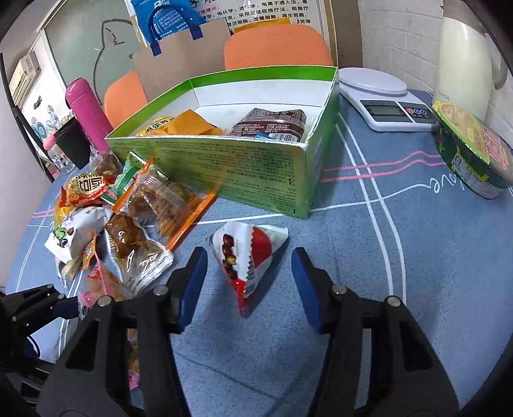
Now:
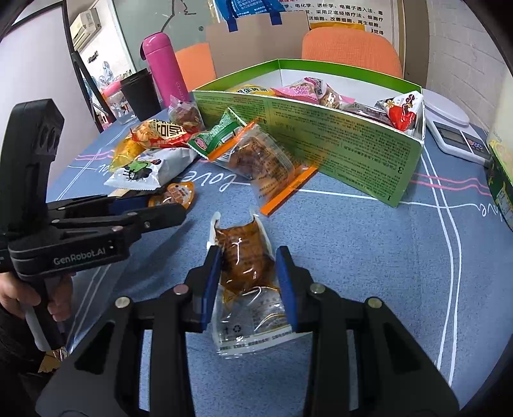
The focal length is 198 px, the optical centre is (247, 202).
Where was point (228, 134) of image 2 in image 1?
[129, 181]
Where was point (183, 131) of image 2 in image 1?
[103, 183]
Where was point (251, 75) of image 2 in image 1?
[162, 104]
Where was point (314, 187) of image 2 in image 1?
[214, 216]
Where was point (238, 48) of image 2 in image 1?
[164, 71]
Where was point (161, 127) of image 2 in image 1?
[83, 183]
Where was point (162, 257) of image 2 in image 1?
hidden
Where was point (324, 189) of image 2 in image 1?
[223, 217]
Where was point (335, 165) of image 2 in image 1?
[228, 189]
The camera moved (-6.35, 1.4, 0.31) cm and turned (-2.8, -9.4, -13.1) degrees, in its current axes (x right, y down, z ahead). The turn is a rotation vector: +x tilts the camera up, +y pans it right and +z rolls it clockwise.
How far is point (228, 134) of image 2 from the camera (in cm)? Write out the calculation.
In image 1: (129, 181)
Lens distortion: too large to triangulate
Depth by eye ~ 18.6 cm
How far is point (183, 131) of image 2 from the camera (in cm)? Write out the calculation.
In image 1: (103, 183)
Lens distortion: too large to triangulate
Depth by eye ~ 23.8 cm
